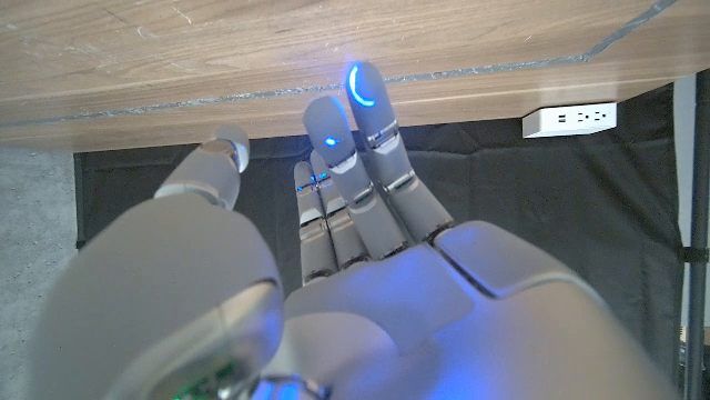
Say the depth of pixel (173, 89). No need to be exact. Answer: 36 cm.
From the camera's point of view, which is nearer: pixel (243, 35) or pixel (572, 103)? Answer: Pixel (243, 35).
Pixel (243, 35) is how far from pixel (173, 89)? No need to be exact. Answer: 19 cm.
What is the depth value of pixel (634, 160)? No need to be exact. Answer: 52 cm.
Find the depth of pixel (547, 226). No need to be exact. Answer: 56 cm.
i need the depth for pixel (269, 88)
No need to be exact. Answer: 37 cm.
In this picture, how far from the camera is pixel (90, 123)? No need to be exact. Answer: 49 cm.
